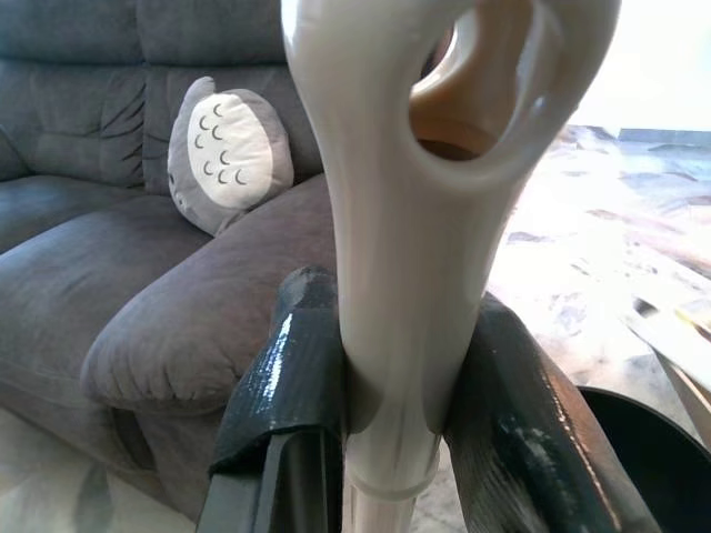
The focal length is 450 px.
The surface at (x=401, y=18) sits 60 mm from the camera.
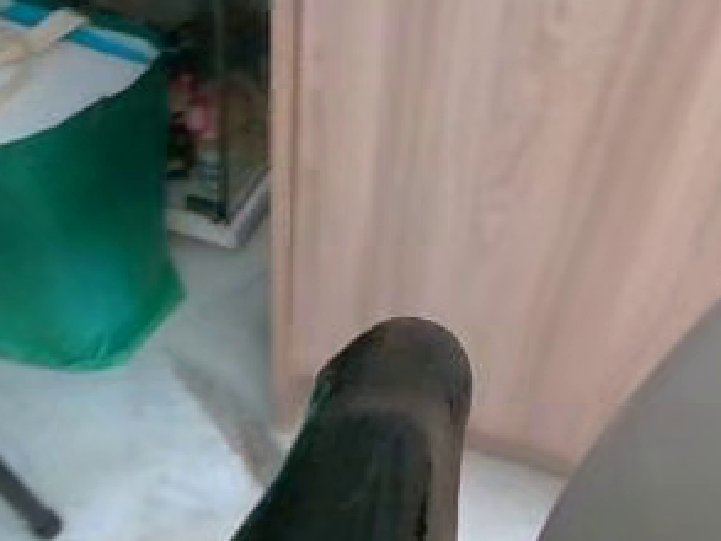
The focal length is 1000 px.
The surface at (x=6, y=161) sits 853 mm from the camera.
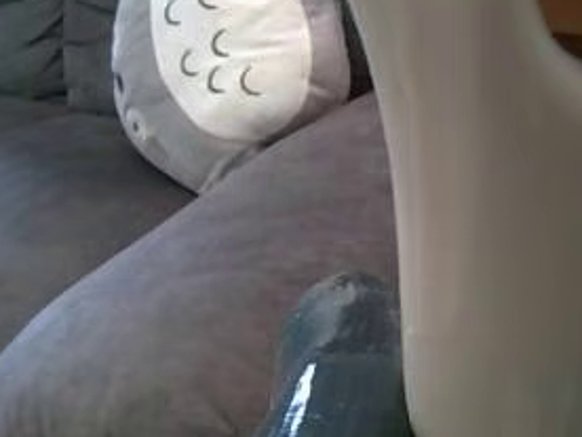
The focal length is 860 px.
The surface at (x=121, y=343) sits 541 mm from the camera.
